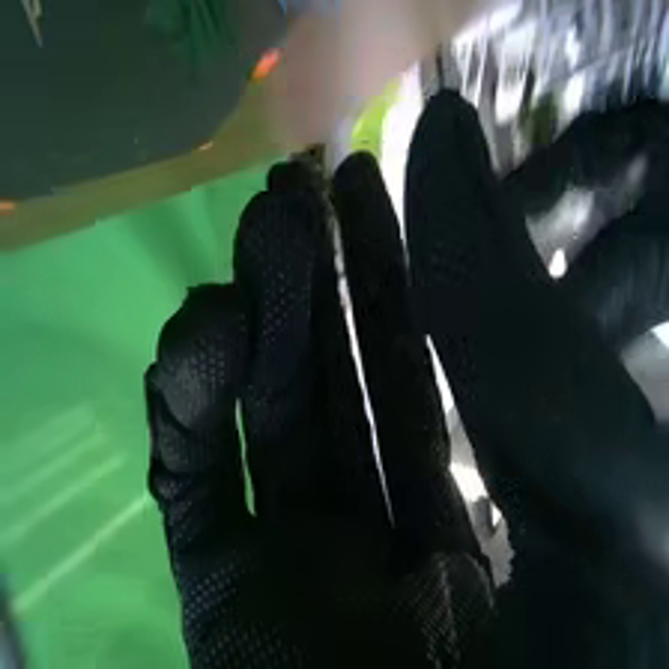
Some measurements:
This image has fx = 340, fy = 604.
nearer item, the surface at <162, 586> vs the surface at <100, 294> = surface at <100, 294>
viewer distance to the surface at <94, 395> (m) = 1.075
the surface at <132, 625> depth from viewpoint (m) = 1.173
depth to the surface at <165, 580> (m) = 1.224
spatial distance the surface at <40, 365> to the surface at <132, 625> (m) = 0.577
